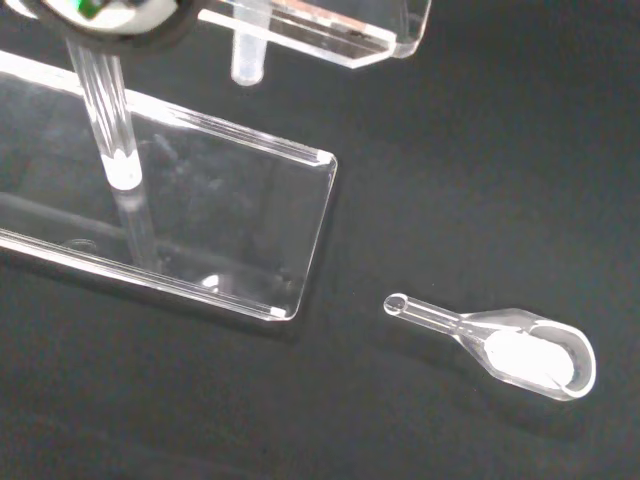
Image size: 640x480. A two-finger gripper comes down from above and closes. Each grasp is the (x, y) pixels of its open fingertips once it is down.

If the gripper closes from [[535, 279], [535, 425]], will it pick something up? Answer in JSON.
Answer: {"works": true}

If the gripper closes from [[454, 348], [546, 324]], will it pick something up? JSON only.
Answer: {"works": false, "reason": "finger_hits_object"}

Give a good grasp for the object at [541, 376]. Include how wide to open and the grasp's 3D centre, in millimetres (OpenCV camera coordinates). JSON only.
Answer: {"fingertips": [[495, 380], [512, 296]], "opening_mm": 45, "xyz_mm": [90, 48, 305]}

